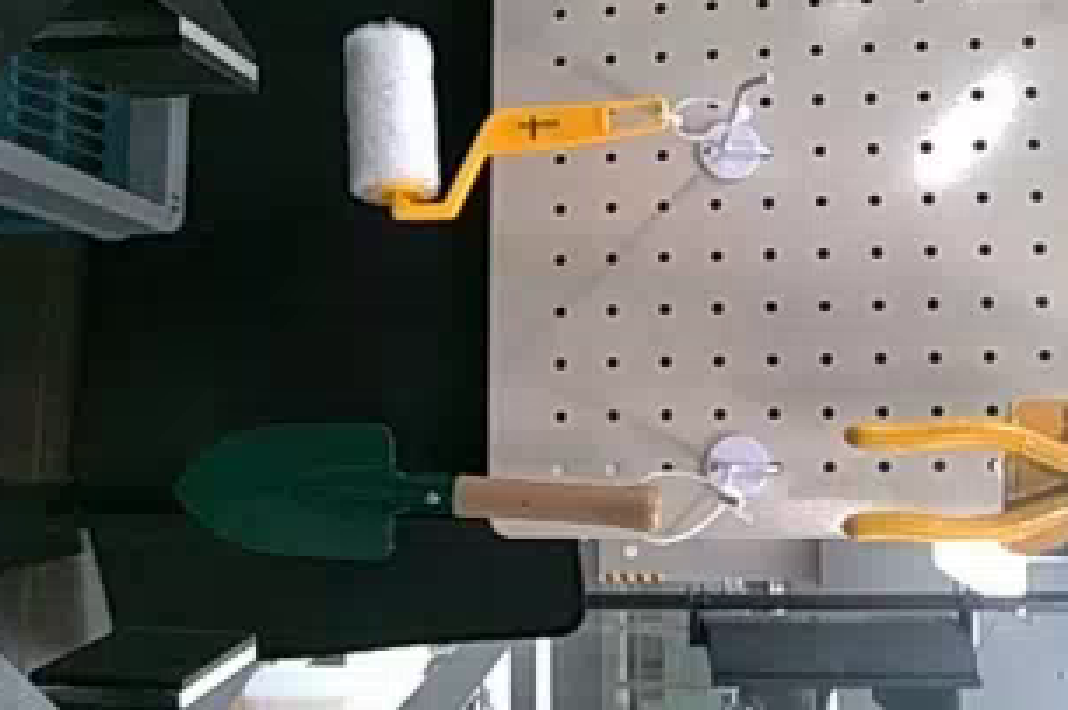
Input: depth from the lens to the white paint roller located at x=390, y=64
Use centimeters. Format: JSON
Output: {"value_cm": 36.2}
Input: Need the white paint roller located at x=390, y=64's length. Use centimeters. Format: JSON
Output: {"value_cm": 8.2}
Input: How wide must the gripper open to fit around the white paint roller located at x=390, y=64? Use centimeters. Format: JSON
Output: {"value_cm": 4.2}
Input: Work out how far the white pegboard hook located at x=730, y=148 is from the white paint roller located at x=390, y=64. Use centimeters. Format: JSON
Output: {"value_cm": 18.1}
